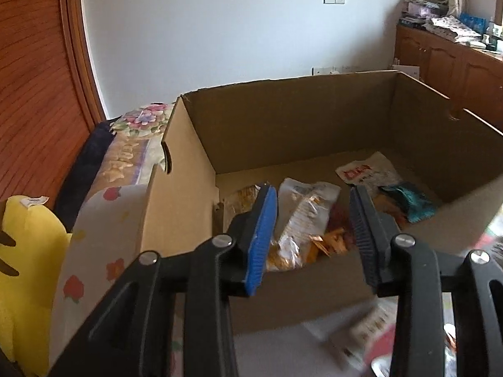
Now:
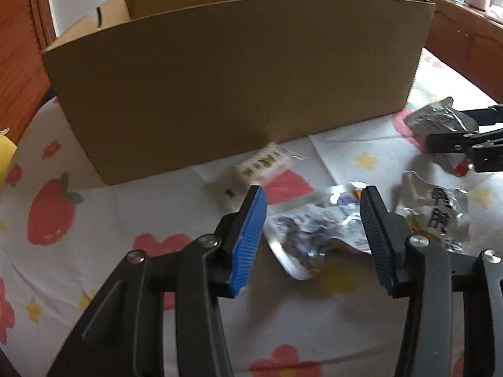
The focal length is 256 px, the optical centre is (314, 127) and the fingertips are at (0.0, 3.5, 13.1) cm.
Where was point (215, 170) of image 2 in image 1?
[326, 327]
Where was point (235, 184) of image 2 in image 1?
[350, 344]
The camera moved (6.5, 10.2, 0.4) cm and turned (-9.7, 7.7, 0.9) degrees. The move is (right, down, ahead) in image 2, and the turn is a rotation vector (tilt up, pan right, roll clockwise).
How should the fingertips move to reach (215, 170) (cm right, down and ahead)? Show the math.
Same point in image 1: (326, 327)
Lens distortion: too large to triangulate
Depth ≈ 18.5 cm
Right of the camera ≈ -7.6 cm
Down from the camera ≈ 3.3 cm
From the fingertips = (right, down, depth) - fingertips = (-7.6, 3.3, 18.5) - (0.0, 3.5, 13.1) = (-7.6, -0.2, 5.4) cm
If I closed now, would that point be between the fingertips? no
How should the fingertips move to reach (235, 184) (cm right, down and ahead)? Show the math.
Same point in image 1: (350, 344)
Lens distortion: too large to triangulate
Depth ≈ 16.7 cm
Right of the camera ≈ -5.5 cm
Down from the camera ≈ 4.0 cm
From the fingertips = (right, down, depth) - fingertips = (-5.5, 4.0, 16.7) - (0.0, 3.5, 13.1) = (-5.5, 0.5, 3.6) cm
If I closed now, would that point be between the fingertips? no
